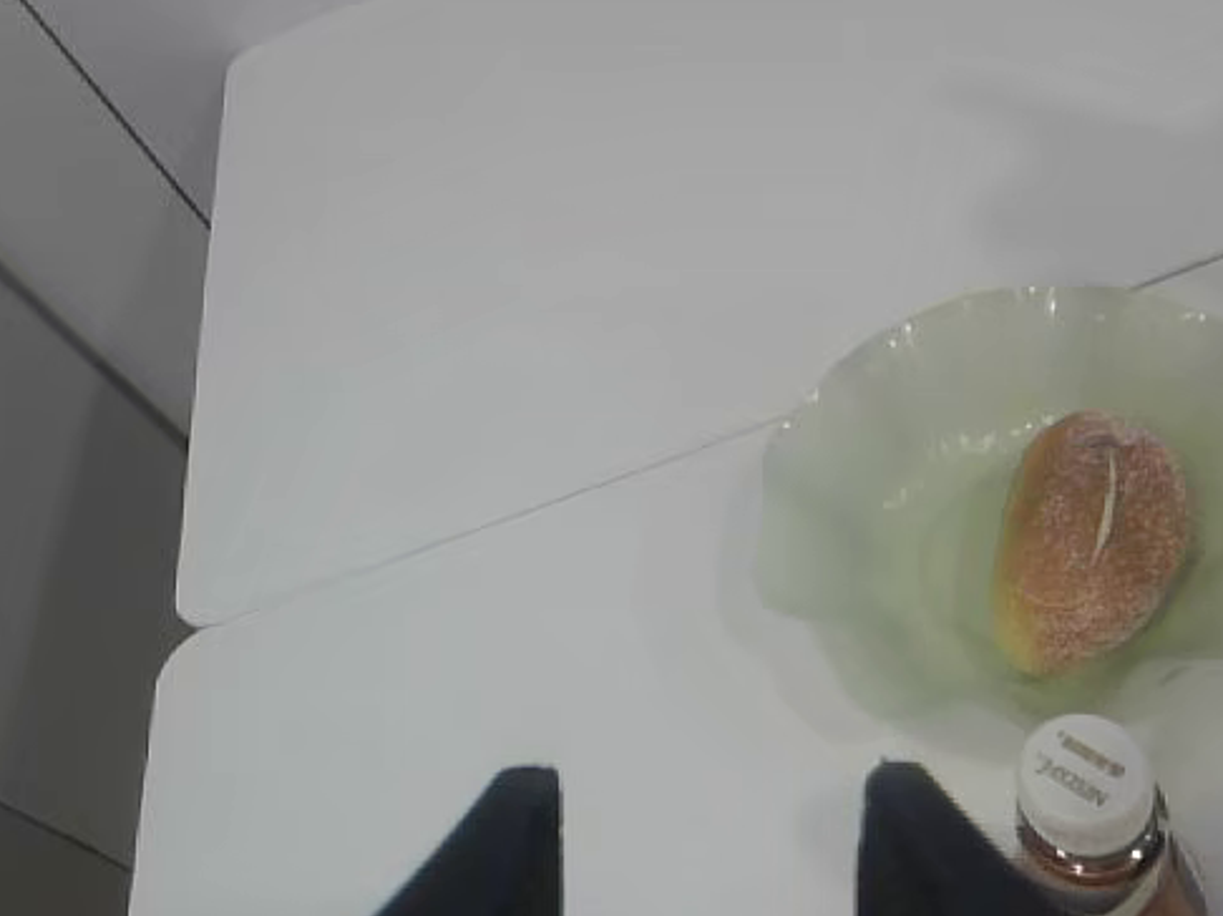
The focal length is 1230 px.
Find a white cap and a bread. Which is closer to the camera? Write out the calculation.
White cap: pixel (1088, 788), depth ≈ 29.9 cm
Bread: pixel (1093, 554), depth ≈ 45.5 cm
Compare the depths: 29.9 < 45.5
Closer to the camera: white cap
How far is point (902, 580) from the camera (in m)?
0.543
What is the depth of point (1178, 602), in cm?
48.3
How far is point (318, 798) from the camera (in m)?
0.585
